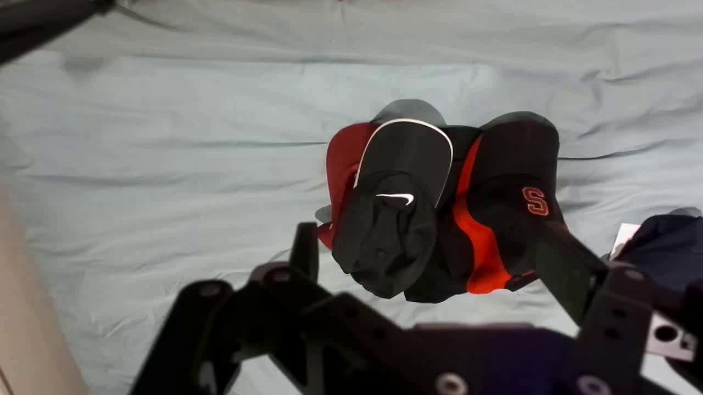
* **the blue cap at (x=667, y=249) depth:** 598 mm
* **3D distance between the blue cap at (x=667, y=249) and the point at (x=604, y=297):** 644 mm
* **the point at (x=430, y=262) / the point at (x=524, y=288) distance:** 201 mm
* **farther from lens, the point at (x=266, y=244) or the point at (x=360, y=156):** The point at (x=266, y=244)
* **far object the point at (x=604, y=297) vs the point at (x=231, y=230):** The point at (x=231, y=230)
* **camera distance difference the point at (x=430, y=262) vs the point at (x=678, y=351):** 499 mm
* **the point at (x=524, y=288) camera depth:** 691 mm
